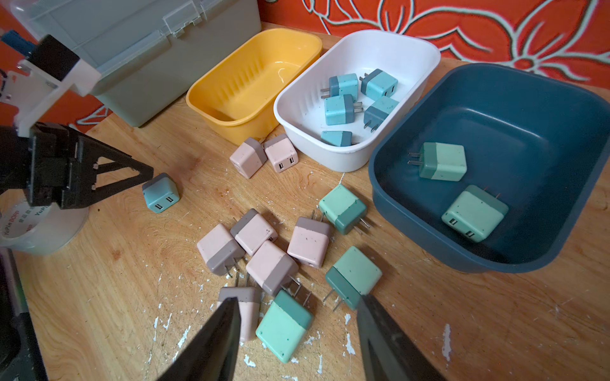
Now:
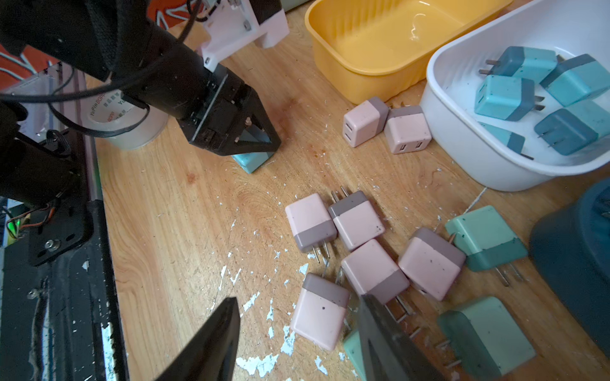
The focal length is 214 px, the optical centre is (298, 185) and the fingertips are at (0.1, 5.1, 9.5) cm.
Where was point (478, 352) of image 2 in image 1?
[346, 288]
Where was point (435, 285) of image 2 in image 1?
[312, 254]
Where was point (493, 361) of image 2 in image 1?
[355, 290]
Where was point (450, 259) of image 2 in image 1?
[318, 232]
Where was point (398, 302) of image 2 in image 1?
[291, 279]
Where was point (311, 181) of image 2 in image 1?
[221, 216]
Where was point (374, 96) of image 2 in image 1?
[249, 137]
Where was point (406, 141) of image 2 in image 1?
[280, 160]
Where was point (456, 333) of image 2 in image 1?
[331, 281]
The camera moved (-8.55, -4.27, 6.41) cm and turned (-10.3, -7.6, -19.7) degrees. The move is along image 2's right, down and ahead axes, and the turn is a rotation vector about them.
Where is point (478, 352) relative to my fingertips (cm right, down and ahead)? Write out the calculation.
In image 1: (346, 288)
Lens distortion: small
With the camera's turn undone = (346, 288) rotated by (10.3, 7.6, 19.7) degrees = (342, 261)
Parallax in x = 342 − 478 = -136 px
Pixels from centre = 342 − 298 = 44 px
Depth = (focal length × move right − pixels from centre × move ahead) / parallax = (214 × (-8.55) − 44 × 6.41) / (-136) = (-1829.7 − 282.04) / (-136) = -2111.74 / (-136) = 15.5 cm
Right of the camera ≈ 13.1 cm
Down from the camera ≈ 11.3 cm
Offset = (right, down, depth) − fingertips = (13.1, 11.3, 15.5) − (0.1, 5.1, 9.5) = (13.0, 6.2, 6.0) cm
If I closed now, would that point be between the fingertips? no
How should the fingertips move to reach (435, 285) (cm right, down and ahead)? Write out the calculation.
In image 1: (312, 254)
Lens distortion: small
With the camera's turn undone = (312, 254) rotated by (10.3, 7.6, 19.7) degrees = (322, 220)
Parallax in x = 322 − 435 = -113 px
Pixels from centre = 322 − 298 = 24 px
Depth = (focal length × move right − pixels from centre × move ahead) / parallax = (214 × (-8.55) − 24 × 6.41) / (-113) = (-1829.7 − 153.84) / (-113) = -1983.54 / (-113) = 17.6 cm
Right of the camera ≈ 11.4 cm
Down from the camera ≈ 7.6 cm
Offset = (right, down, depth) − fingertips = (11.4, 7.6, 17.6) − (0.1, 5.1, 9.5) = (11.3, 2.5, 8.1) cm
If I closed now, would that point be between the fingertips? no
